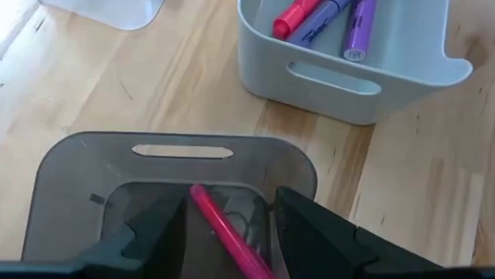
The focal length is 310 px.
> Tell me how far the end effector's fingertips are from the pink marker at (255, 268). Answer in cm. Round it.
11 centimetres
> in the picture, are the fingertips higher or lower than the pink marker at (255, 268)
higher
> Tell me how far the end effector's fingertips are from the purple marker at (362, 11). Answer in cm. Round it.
24 centimetres
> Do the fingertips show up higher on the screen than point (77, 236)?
yes
